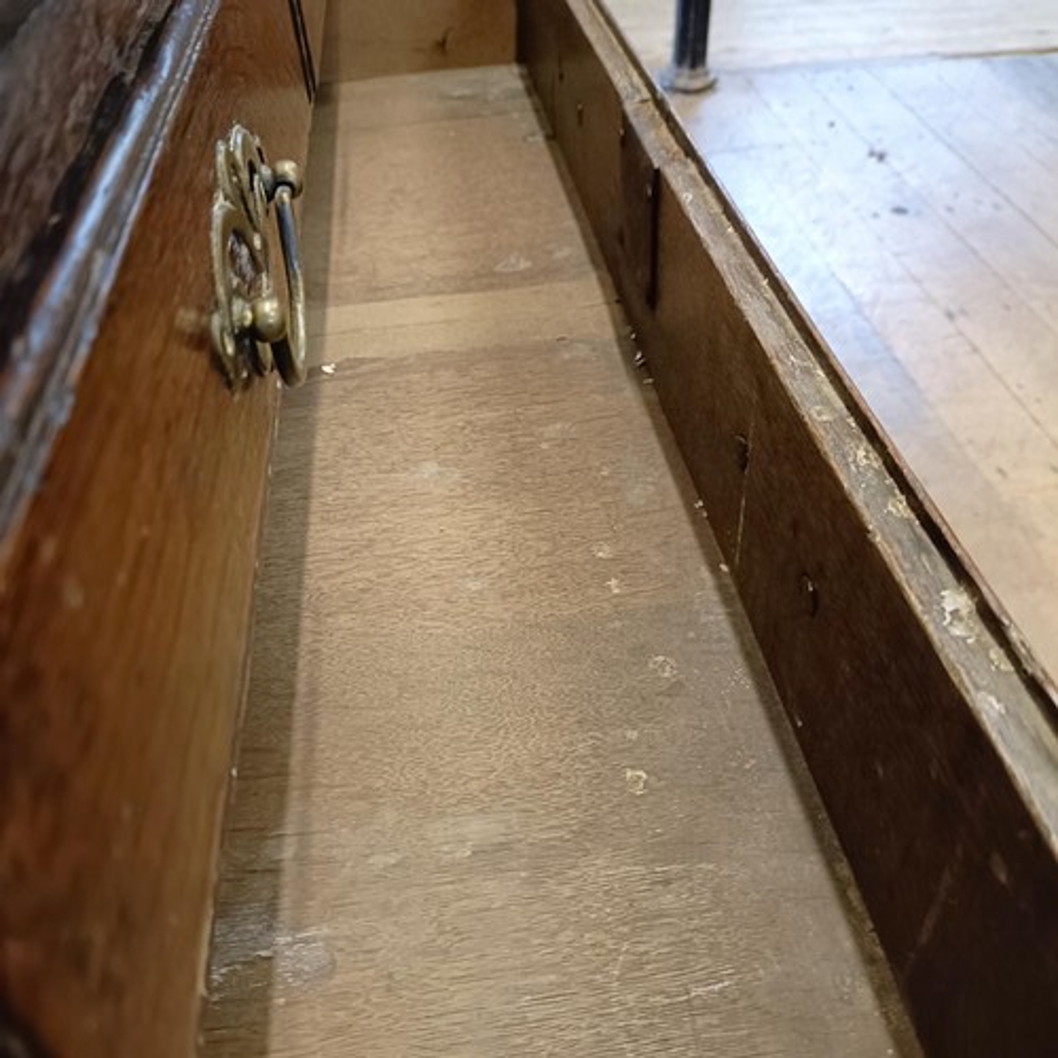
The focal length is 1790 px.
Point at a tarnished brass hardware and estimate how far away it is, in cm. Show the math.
Position in the image: (252, 263)
Edge pixels: (246, 130), (263, 373)
Span in pixels = √((263 − 246)² + (373 − 130)²) = 244 px
True span ≈ 7.5 cm
Depth = focal length × true span ÷ span in pixels = 1790 × 7.5 ÷ 244 = 55.0 cm
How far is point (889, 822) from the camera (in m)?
0.56
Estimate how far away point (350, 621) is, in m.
0.70
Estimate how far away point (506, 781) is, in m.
0.64
